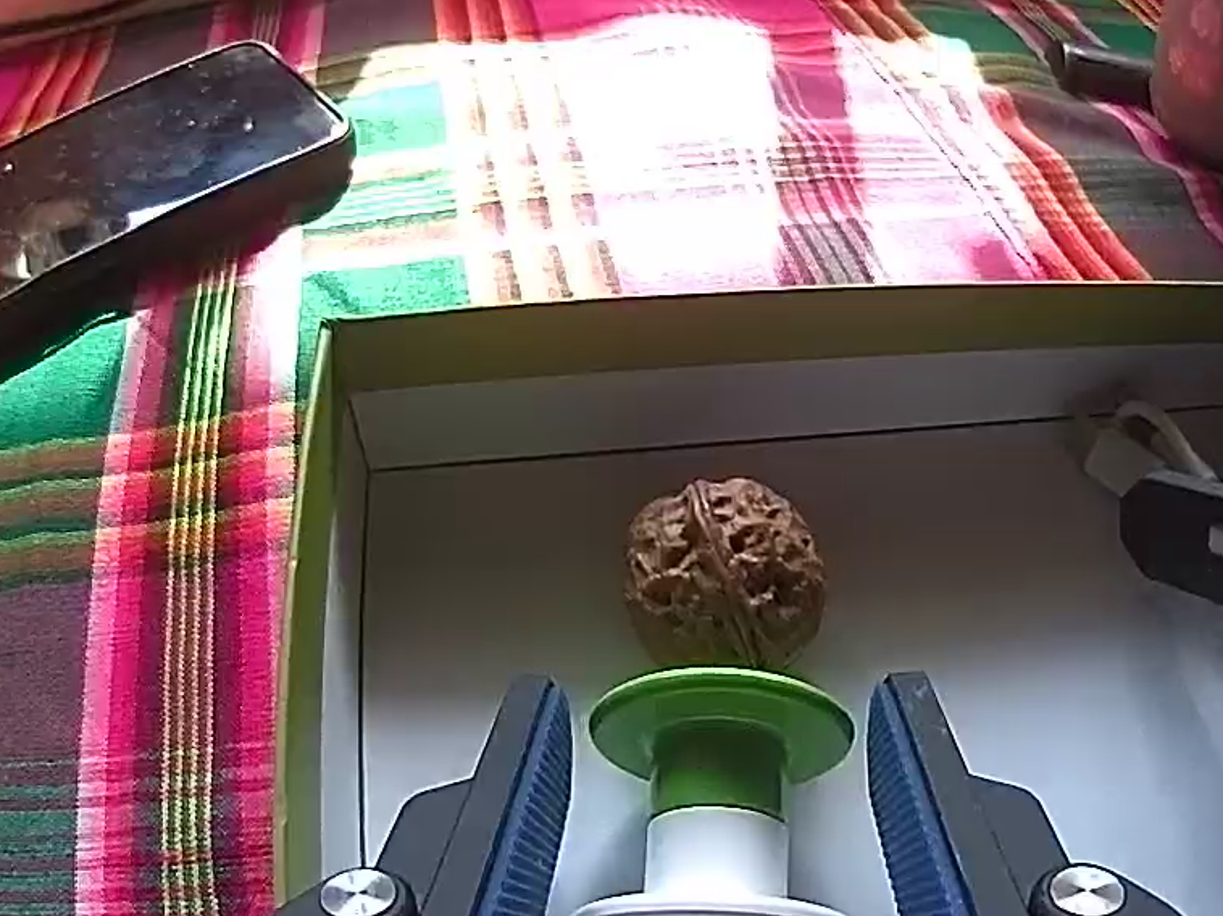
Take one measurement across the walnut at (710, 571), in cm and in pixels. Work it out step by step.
Physical span ≈ 2.7 cm
Edge pixels: (627, 568), (825, 576)
Span in pixels = √((825 - 627)² + (576 - 568)²) = 198 px
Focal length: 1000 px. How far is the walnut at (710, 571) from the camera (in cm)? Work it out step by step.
Depth = focal length · physical span / span in pixels = 1000 · 2.7 / 198 = 13.6 cm
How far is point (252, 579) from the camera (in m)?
0.15
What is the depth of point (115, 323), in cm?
18.3
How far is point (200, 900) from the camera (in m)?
0.12
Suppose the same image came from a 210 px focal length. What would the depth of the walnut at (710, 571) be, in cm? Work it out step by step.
Depth = focal length · physical span / span in pixels = 210 · 2.7 / 198 = 2.9 cm
